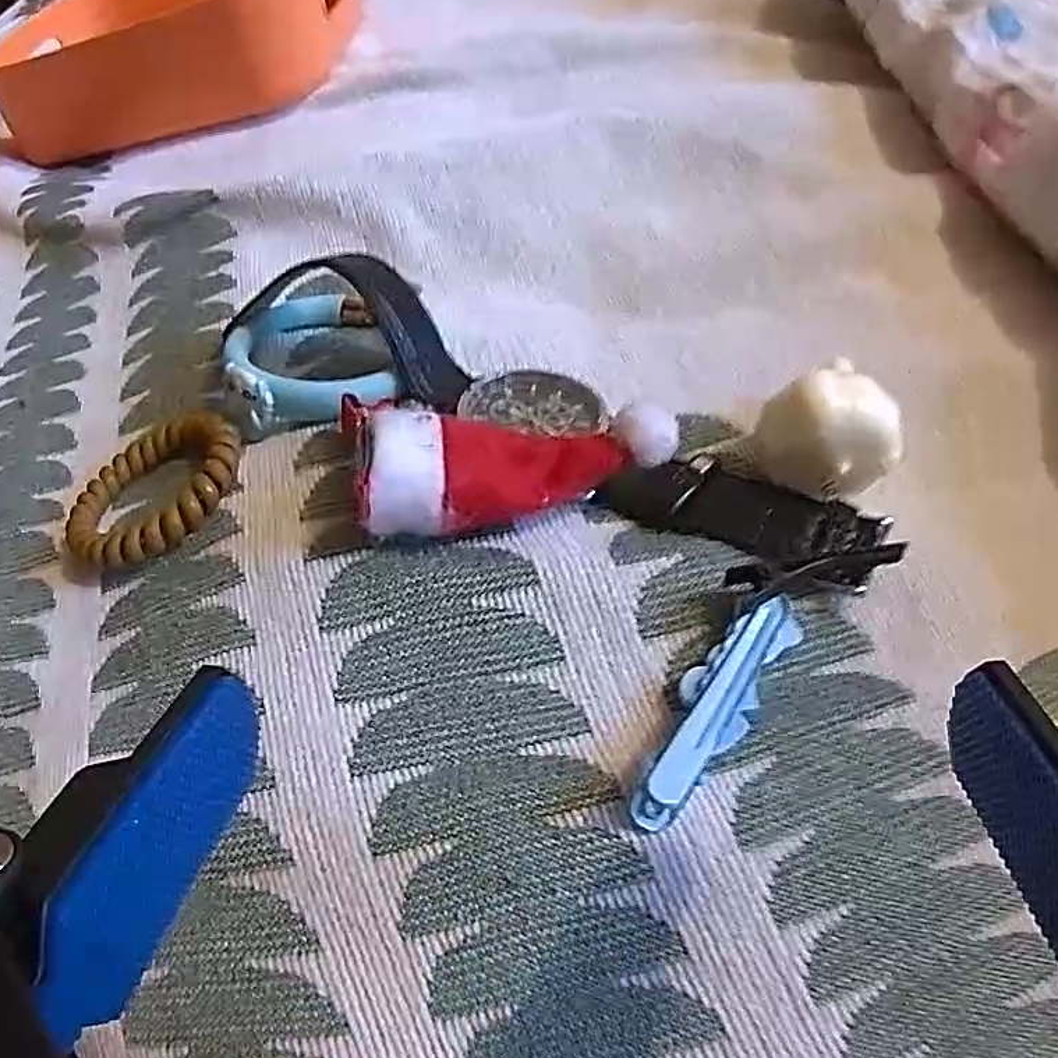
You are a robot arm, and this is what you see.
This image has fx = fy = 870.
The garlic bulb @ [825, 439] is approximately 1.3in in width.
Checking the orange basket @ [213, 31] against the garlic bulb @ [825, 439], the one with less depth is the garlic bulb.
